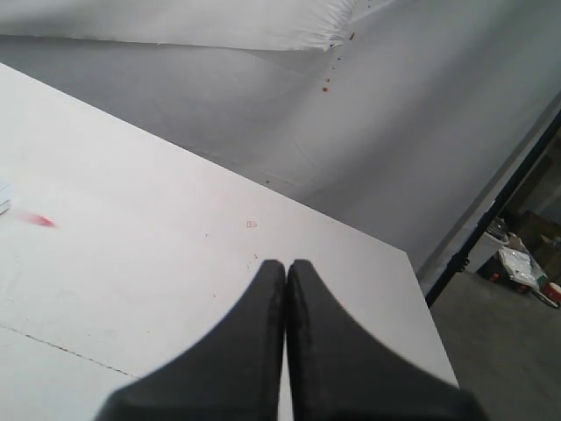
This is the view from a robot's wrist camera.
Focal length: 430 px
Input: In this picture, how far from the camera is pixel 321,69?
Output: The camera is 0.882 m from pixel 321,69.
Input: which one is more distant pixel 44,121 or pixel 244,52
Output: That would be pixel 244,52.
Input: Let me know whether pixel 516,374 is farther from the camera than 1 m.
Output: Yes.
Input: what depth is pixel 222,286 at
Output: Approximately 0.443 m.
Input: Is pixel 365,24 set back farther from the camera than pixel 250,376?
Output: Yes.
